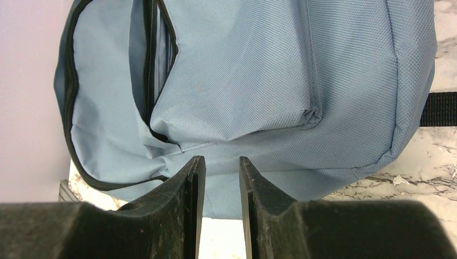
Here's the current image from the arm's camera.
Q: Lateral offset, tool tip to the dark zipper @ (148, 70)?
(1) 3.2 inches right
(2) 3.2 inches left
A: (2)
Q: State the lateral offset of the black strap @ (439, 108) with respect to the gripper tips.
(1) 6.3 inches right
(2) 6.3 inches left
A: (1)
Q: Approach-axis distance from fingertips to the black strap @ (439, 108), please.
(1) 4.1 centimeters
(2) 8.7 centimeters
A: (1)
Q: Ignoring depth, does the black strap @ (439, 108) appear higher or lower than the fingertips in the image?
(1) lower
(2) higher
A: (2)
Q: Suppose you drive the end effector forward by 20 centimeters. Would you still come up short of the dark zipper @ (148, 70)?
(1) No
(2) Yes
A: (1)
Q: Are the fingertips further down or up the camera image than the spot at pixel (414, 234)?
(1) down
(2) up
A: (2)
